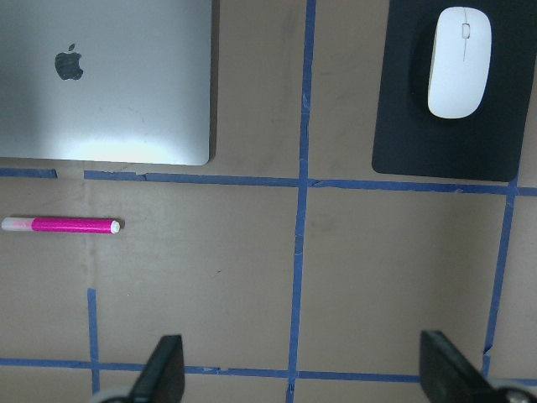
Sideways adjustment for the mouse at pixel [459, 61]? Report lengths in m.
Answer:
right by 0.181 m
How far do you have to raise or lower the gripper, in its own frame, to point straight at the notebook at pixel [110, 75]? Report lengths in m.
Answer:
up by 0.163 m
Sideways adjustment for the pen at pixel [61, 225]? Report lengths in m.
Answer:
left by 0.250 m
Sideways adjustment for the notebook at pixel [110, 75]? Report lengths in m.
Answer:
left by 0.184 m
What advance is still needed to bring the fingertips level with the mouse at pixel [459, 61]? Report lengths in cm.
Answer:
25.9 cm
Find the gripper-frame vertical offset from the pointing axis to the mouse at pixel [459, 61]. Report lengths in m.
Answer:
up by 0.173 m
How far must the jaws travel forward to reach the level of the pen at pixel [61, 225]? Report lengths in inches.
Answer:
11.2 in
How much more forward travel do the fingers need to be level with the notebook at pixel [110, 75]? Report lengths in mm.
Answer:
277 mm
